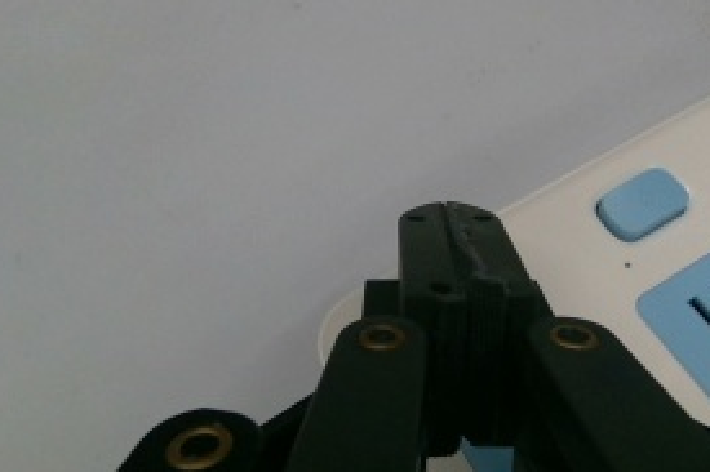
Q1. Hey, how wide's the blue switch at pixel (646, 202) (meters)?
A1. 0.012 meters.

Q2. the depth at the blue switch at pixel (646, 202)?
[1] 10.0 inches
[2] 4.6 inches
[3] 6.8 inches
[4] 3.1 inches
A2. [2]

